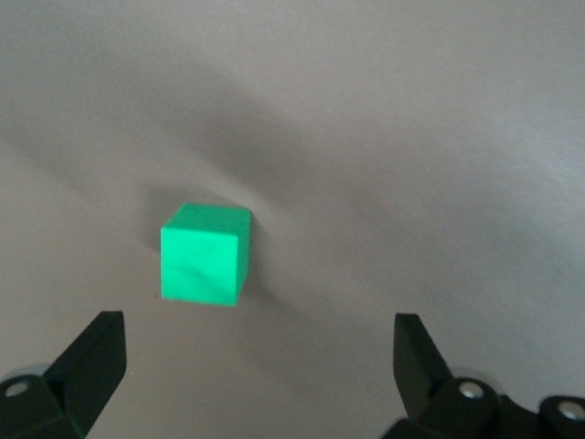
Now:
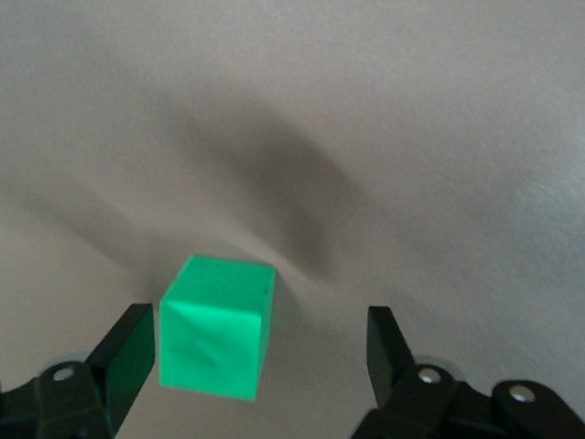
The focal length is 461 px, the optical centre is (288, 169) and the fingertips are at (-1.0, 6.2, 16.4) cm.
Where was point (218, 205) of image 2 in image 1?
[203, 161]
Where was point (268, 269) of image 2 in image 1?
[245, 211]
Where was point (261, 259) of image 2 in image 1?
[240, 205]
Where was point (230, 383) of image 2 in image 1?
[215, 292]
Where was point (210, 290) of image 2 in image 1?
[198, 221]
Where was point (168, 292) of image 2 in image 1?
[165, 224]
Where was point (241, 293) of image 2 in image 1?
[223, 224]
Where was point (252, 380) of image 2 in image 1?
[233, 289]
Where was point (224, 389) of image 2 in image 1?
[210, 298]
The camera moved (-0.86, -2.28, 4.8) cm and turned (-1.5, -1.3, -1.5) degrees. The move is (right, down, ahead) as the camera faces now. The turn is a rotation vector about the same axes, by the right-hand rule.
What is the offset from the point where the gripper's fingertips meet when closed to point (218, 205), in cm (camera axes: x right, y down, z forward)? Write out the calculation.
Match in image 1: (203, 161)
Lens distortion: small
Corrected for the turn = (203, 161) rotated by (1.5, 1.3, 1.5) degrees = (214, 147)
Parallax in y = 147 − 205 = -58 px
Pixels from centre = 147 − 169 = -22 px
Depth = (focal length × move down − pixels from centre × move ahead) ÷ parallax = (461 × (-2.28) − (-22) × 4.8) ÷ (-58) = (-1051.08 − (-105.6)) ÷ (-58) = -945.48 ÷ (-58) = 16.3 cm
Right of the camera = (x − centre x) × depth ÷ focal length = (218 − 288) × 16.3 ÷ 461 = -2.5 cm
Down from the camera = (y − centre y) × depth ÷ focal length = (205 − 169) × 16.3 ÷ 461 = 1.3 cm
Offset = (right, down, depth) − fingertips = (-2.5, 1.3, 16.3) − (-1.0, 6.2, 16.4) = (-1.5, -4.9, -0.1) cm
Is that point where the fingertips would close? no
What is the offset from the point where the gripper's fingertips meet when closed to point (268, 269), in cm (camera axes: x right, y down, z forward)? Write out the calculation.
Match in image 1: (245, 211)
Lens distortion: small
Corrected for the turn = (245, 211) rotated by (1.5, 1.3, 1.5) degrees = (255, 198)
Parallax in y = 198 − 269 = -71 px
Pixels from centre = 198 − 169 = 29 px
Depth = (focal length × move down − pixels from centre × move ahead) ÷ parallax = (461 × (-2.28) − 29 × 4.8) ÷ (-71) = (-1051.08 − 139.2) ÷ (-71) = -1190.28 ÷ (-71) = 16.8 cm
Right of the camera = (x − centre x) × depth ÷ focal length = (268 − 288) × 16.8 ÷ 461 = -0.7 cm
Down from the camera = (y − centre y) × depth ÷ focal length = (269 − 169) × 16.8 ÷ 461 = 3.6 cm
Offset = (right, down, depth) − fingertips = (-0.7, 3.6, 16.8) − (-1.0, 6.2, 16.4) = (0.3, -2.6, 0.4) cm
Is that point where the fingertips would close? no
